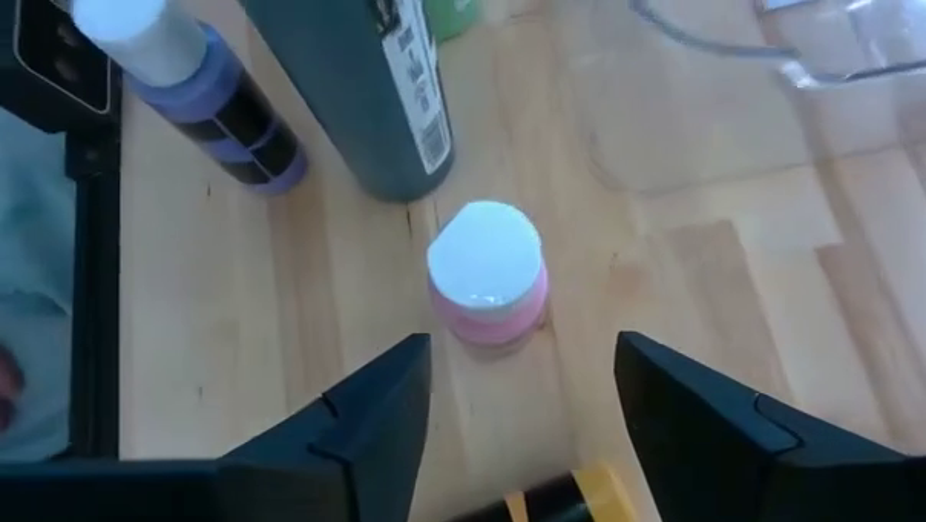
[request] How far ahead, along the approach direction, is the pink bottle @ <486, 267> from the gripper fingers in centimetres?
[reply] 1 cm.
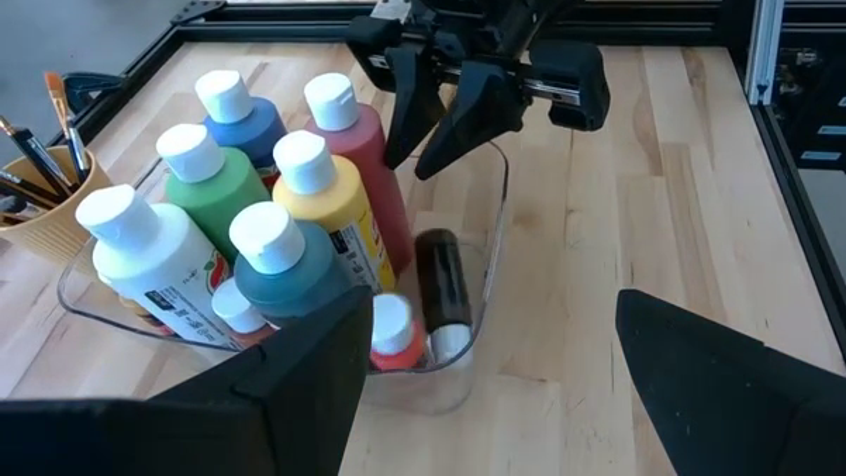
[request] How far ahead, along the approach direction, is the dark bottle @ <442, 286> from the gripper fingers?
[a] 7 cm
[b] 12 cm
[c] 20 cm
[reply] c
